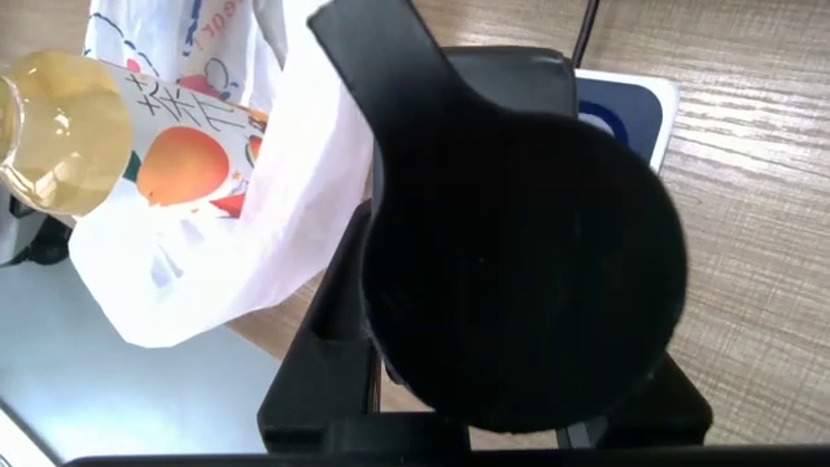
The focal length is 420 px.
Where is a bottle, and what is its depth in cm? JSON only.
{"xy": [117, 136], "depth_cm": 17.3}
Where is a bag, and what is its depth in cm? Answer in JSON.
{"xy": [177, 271], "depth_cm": 26.3}
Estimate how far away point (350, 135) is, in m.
0.223
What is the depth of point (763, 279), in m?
0.171
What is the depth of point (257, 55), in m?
0.288
